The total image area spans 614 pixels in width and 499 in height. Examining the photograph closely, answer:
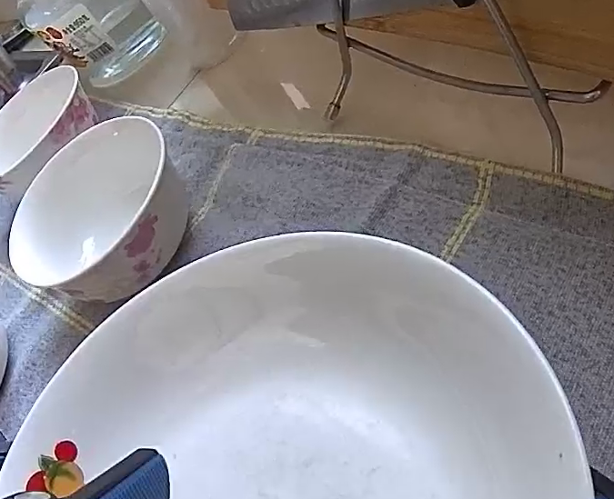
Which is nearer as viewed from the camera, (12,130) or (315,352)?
(315,352)

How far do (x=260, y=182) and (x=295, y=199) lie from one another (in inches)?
1.03

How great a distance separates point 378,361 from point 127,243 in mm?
189

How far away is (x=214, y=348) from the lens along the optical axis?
181mm

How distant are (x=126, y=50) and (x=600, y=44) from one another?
0.397 metres

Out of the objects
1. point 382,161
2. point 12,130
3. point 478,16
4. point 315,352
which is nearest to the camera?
point 315,352

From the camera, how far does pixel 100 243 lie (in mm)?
382

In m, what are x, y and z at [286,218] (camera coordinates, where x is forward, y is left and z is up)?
(0.330, 0.010, 0.015)

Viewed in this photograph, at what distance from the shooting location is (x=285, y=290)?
0.172 metres

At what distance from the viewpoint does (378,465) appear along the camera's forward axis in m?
0.150

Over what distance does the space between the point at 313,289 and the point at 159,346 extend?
1.89 inches

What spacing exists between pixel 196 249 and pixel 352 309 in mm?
209

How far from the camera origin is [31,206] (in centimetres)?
36.8

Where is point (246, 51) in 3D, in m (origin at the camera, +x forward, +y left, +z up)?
(0.454, 0.043, 0.137)

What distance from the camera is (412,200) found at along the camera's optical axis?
0.305 m

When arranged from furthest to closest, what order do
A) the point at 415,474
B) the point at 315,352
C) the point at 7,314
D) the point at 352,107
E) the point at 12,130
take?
the point at 12,130
the point at 7,314
the point at 352,107
the point at 315,352
the point at 415,474

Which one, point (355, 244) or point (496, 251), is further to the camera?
point (496, 251)

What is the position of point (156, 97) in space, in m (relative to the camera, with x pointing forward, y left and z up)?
(0.480, 0.111, 0.112)

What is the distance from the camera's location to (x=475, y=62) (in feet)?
1.100

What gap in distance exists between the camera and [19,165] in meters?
0.413

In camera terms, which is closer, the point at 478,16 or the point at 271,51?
the point at 478,16

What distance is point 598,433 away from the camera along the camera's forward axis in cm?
20.6

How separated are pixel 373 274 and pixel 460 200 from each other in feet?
0.483
